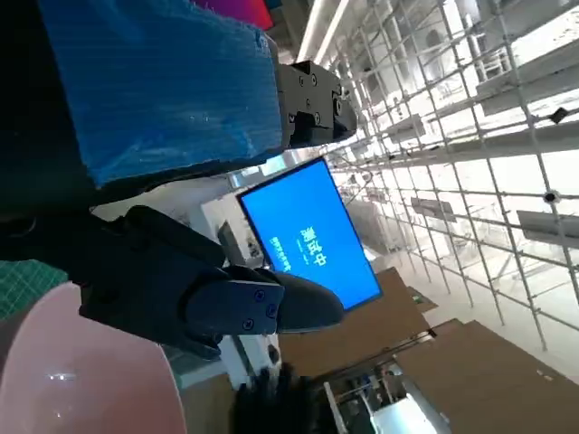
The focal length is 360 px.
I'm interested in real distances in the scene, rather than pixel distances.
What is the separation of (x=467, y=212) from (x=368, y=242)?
1869mm

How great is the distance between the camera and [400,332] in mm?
3585

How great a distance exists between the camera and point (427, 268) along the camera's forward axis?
16.213 ft

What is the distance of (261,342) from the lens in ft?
4.015

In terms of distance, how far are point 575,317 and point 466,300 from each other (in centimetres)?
134.3

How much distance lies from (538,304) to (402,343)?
4.294 feet

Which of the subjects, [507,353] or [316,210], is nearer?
[316,210]

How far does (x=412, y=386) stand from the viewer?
3.020 m

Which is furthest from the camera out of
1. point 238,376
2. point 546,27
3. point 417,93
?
point 417,93

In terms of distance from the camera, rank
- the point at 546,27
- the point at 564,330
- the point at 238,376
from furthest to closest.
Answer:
the point at 564,330, the point at 546,27, the point at 238,376

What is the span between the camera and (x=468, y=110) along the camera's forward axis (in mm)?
3371

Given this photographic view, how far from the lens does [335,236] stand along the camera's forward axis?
1.368m

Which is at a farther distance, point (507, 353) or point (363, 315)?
point (363, 315)

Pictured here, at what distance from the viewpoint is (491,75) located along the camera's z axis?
2.939 meters

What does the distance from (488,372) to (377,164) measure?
326.8 cm

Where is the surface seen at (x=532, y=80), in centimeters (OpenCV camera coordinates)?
(177.7, -101.0, 255.7)

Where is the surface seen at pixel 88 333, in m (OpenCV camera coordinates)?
(-0.157, 0.089, 0.275)

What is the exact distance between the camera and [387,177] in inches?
208.42

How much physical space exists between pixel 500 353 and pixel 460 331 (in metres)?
0.500

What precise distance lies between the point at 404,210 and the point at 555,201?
247.4 centimetres

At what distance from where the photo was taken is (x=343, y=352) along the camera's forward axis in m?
3.522

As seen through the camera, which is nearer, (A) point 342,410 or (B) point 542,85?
(B) point 542,85

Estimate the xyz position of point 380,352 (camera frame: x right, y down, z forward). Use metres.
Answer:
(0.909, 1.313, 3.493)
